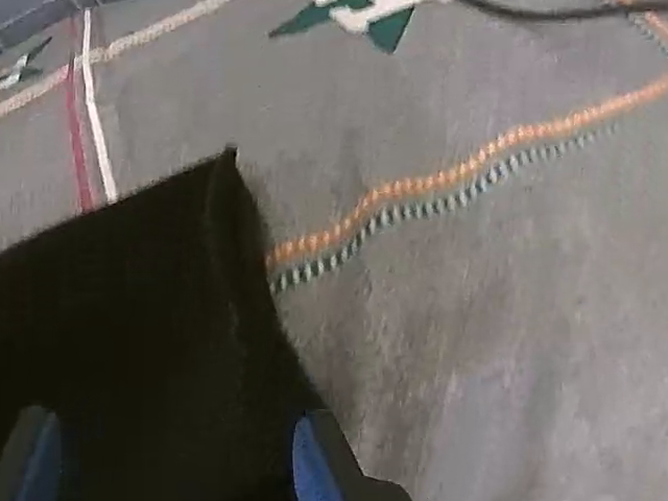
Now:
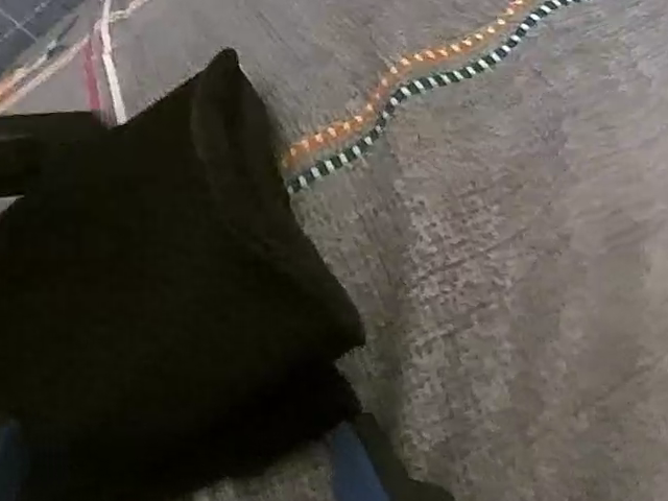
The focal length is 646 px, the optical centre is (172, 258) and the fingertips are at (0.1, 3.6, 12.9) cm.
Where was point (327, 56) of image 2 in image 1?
[312, 165]
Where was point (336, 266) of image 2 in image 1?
[307, 363]
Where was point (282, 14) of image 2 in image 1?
[272, 107]
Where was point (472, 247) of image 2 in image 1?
[422, 368]
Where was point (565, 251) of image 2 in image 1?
[497, 382]
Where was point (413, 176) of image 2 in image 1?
[382, 299]
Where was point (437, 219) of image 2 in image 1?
[398, 340]
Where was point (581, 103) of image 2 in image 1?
[530, 257]
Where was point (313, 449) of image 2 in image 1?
out of view
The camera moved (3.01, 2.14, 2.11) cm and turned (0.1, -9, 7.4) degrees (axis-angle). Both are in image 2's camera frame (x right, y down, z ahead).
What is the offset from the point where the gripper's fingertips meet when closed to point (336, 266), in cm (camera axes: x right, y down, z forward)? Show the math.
Match in image 1: (307, 363)
Lens distortion: small
Without the rotation = (307, 363) rotated by (-0.1, 9, -7.4) degrees = (431, 343)
Disparity in x = 431 - 336 = 95 px
Pixels from centre = 431 - 172 = 259 px
Depth = (focal length * move right - pixels from centre * move ahead) / disparity = (646 * 3.01 - 259 * 2.11) / 95 = (1944.46 - 546.49) / 95 = 1397.97 / 95 = 14.7 cm
Right of the camera = (x - centre x) * depth / focal length = (336 - 172) * 14.7 / 646 = 3.7 cm
Down from the camera = (y - centre y) * depth / focal length = (266 - 258) * 14.7 / 646 = 0.2 cm
From the fingertips = (right, down, depth) - fingertips = (3.7, 0.2, 14.7) - (0.1, 3.6, 12.9) = (3.6, -3.4, 1.8) cm
If I closed now, would that point be between the fingertips? no
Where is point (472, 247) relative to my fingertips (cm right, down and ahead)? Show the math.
Match in image 1: (422, 368)
Lens distortion: noticeable, but triangulation still works here
Without the rotation = (422, 368) rotated by (-0.1, 9, -7.4) degrees = (561, 335)
Disparity in x = 561 - 472 = 89 px
Pixels from centre = 561 - 172 = 389 px
Depth = (focal length * move right - pixels from centre * move ahead) / disparity = (646 * 3.01 - 389 * 2.11) / 89 = (1944.46 - 820.79) / 89 = 1123.67 / 89 = 12.6 cm
Right of the camera: about 6.3 cm
Down from the camera: about -0.2 cm
From the fingertips = (right, down, depth) - fingertips = (6.3, -0.2, 12.6) - (0.1, 3.6, 12.9) = (6.2, -3.8, -0.3) cm
If I closed now, would that point be between the fingertips? no
